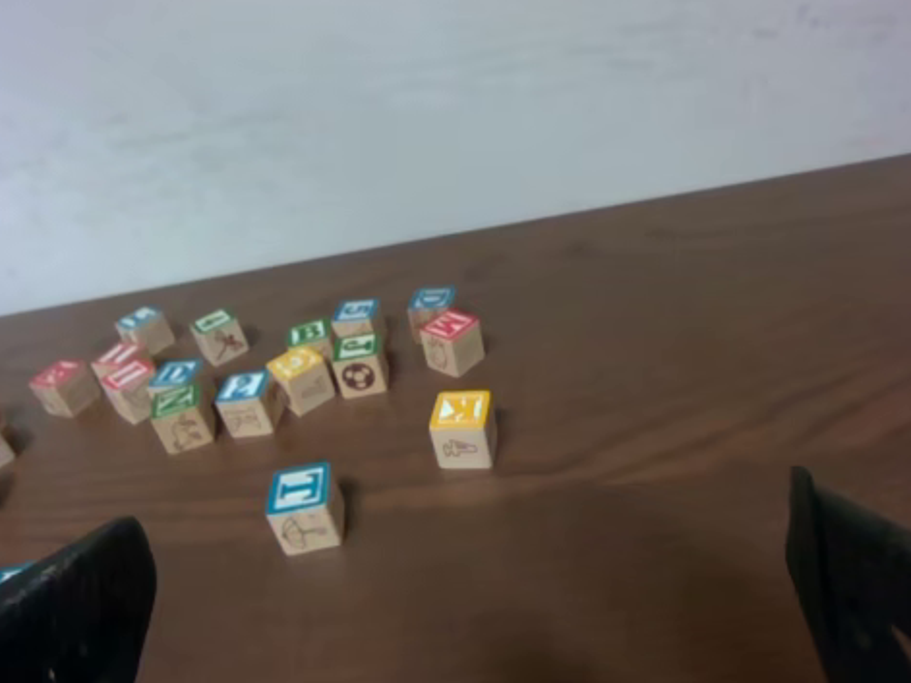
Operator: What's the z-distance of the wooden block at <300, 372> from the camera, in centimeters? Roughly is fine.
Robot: ~40 centimeters
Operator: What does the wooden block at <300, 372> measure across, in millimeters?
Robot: ~30 millimeters
